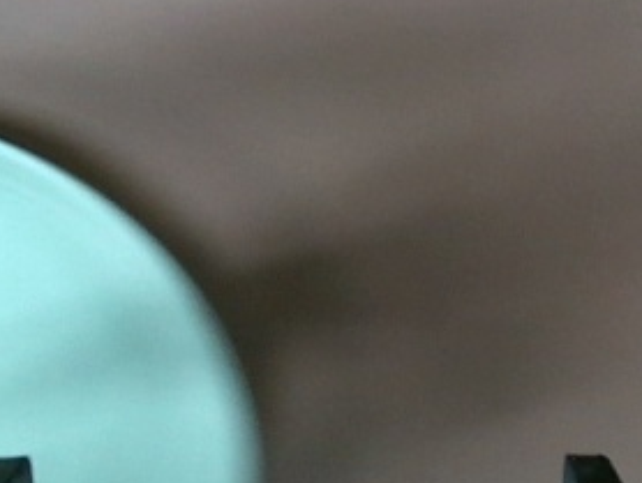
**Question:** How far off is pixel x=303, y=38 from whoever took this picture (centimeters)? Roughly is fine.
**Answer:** 24cm.

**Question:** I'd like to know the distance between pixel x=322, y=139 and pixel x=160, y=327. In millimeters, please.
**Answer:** 67mm.

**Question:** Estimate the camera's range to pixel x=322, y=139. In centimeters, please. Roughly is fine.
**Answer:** 25cm.

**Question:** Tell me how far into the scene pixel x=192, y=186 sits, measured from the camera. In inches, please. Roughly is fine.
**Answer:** 10in.

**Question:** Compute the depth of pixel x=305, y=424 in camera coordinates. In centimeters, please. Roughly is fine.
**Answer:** 28cm.

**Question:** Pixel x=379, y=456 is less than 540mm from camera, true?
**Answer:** Yes.

